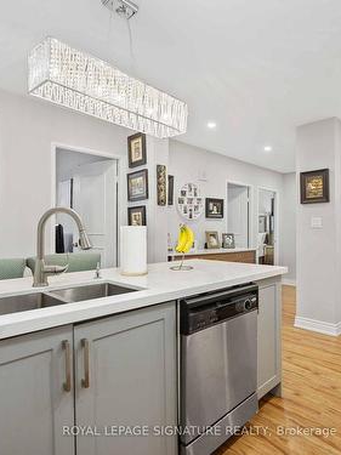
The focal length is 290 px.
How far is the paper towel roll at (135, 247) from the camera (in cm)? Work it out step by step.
Endpoints: (133, 225), (133, 275)
True size ~ 30.5 cm
Size in pixels = 275 - 225 = 50 px
Distance from the camera = focal length * true size / size in pixels = 290 * 30.5 / 50 = 176.9 cm
